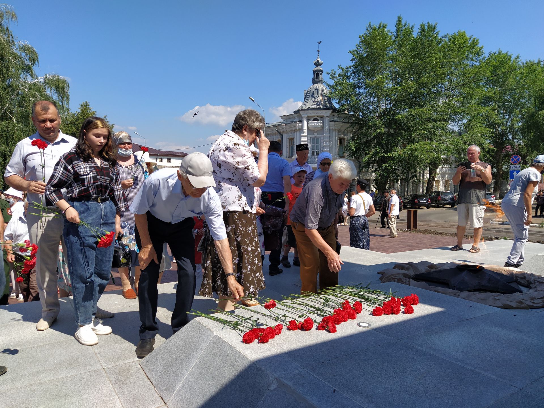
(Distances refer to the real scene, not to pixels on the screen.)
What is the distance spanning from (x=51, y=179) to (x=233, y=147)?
1504 mm

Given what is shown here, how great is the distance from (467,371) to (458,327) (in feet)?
2.64

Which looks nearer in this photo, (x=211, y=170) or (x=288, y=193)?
(x=211, y=170)

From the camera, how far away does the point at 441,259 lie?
6879 millimetres

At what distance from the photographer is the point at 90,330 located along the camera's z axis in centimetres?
341

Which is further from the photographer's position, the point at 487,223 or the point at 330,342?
the point at 487,223

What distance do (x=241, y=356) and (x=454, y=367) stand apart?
4.20 feet

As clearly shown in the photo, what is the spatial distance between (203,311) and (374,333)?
188 centimetres

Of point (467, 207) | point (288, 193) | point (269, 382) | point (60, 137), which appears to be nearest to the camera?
point (269, 382)

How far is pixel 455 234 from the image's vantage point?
1485cm

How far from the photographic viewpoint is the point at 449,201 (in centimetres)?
3462

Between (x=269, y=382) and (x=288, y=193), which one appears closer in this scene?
(x=269, y=382)

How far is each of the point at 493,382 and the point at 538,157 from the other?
522 cm

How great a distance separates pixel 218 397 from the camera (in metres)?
2.33

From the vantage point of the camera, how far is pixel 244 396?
223 centimetres

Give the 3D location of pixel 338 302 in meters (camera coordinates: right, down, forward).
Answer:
(0.59, 0.87, 3.54)

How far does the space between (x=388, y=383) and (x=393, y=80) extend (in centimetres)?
3638

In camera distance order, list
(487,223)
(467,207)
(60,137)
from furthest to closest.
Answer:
(487,223) → (467,207) → (60,137)

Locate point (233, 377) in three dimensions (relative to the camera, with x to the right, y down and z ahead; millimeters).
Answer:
(-231, 1026, 2379)

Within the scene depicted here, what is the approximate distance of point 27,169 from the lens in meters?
3.55

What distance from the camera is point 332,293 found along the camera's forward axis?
373 centimetres

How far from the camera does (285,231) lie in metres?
6.38

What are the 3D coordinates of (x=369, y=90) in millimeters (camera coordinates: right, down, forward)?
(8554, -9916, 35094)
